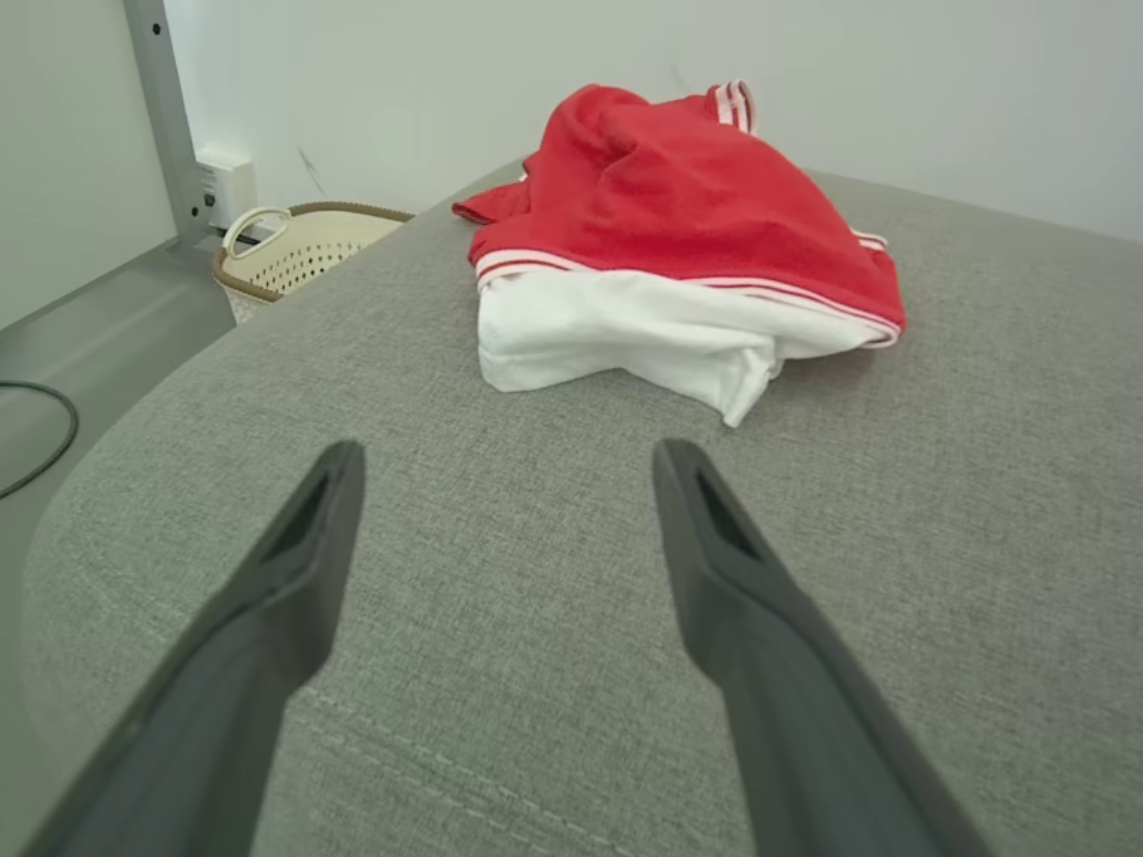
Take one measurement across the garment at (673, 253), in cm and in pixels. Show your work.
True size: about 14.7 cm
Edge pixels: (477, 285), (848, 226)
Size in pixels = sqrt((848 - 477)^2 + (285 - 226)^2) = 376 px
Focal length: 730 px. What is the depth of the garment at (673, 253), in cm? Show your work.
Distance = focal length * true size / size in pixels = 730 * 14.7 / 376 = 28.5 cm
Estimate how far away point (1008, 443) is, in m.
0.244
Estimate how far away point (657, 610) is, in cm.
21.0
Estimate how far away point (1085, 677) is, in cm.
18.6
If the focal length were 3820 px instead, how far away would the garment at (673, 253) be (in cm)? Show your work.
Distance = focal length * true size / size in pixels = 3820 * 14.7 / 376 = 149.3 cm
